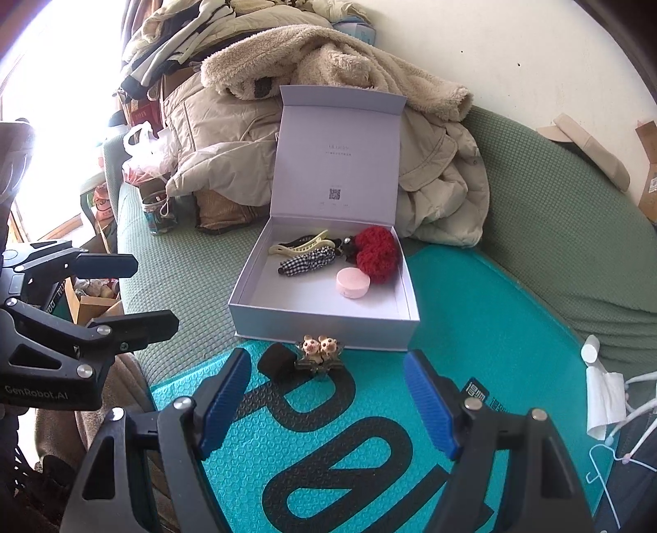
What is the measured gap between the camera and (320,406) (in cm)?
25.6

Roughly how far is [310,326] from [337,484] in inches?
7.11

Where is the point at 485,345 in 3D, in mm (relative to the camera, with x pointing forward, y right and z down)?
(325, 246, 95)

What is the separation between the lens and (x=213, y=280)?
0.39 m

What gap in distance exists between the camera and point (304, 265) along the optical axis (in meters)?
0.40

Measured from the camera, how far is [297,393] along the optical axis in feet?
0.87

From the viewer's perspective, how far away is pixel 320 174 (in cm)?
41.8

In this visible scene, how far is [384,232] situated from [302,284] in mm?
153

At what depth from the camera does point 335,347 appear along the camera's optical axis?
27.1 cm

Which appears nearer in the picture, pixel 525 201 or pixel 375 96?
pixel 375 96

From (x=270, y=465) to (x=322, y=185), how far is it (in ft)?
1.38

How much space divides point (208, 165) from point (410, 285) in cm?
38.3

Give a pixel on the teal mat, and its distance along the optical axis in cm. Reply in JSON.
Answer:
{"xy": [472, 328], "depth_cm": 34.7}

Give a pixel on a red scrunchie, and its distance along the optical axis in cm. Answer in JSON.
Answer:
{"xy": [376, 252], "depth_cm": 36.4}

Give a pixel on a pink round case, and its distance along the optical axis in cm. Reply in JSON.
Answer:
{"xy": [352, 282], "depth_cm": 36.7}

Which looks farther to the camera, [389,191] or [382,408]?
[389,191]

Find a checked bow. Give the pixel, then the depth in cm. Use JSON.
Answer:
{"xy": [308, 262], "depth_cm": 39.8}

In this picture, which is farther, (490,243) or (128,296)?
(490,243)

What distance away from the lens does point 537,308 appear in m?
0.39

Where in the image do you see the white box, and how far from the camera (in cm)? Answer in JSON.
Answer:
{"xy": [324, 328], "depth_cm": 28.8}

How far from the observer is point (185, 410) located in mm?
67

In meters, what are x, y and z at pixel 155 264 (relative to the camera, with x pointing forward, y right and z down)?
(0.400, -0.327, -0.036)

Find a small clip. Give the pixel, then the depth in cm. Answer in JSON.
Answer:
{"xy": [319, 352], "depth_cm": 27.0}
